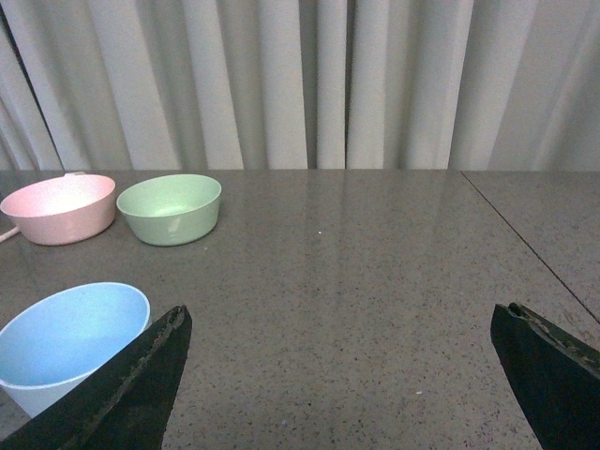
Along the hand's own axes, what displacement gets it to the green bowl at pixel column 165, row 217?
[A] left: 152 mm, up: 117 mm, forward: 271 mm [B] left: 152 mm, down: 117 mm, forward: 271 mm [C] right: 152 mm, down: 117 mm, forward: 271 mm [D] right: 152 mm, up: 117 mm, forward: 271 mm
[B]
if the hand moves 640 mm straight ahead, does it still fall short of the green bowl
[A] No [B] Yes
[A]
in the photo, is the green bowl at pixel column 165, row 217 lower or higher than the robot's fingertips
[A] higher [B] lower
[A]
